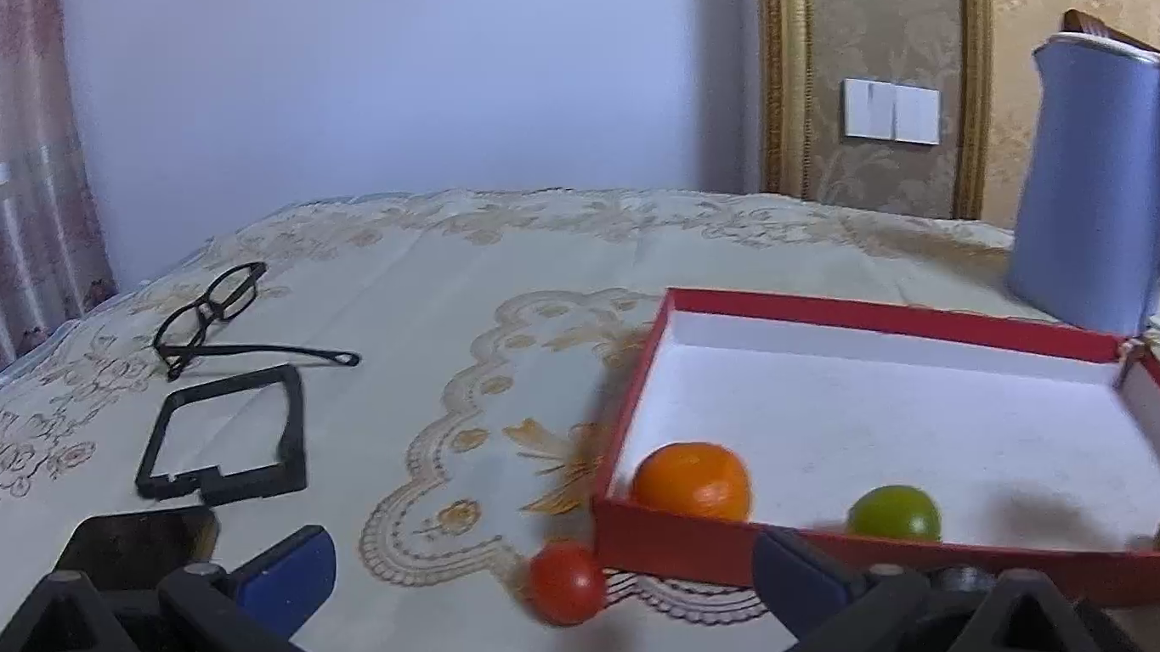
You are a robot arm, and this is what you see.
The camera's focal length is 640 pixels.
[request] Assuming identical actual sizes, which would cover more pixels: the orange fruit at (682, 478) or the blue kettle?
[reply] the orange fruit
[request] Would denying that the orange fruit at (682, 478) is to the right of the blue kettle be a mistake?
[reply] no
[request] Tap the orange fruit at (682, 478) on its side farthest from the blue kettle. Does it scoot right or left as the camera sees it?
[reply] right
[request] Starting from the middle of the photo, should the arm slide right or left to touch the green tomato at (900, 513)?
[reply] right
[request] Which statement about distance from the camera is true: the blue kettle is nearer or the orange fruit at (682, 478) is nearer?
[reply] the orange fruit is nearer
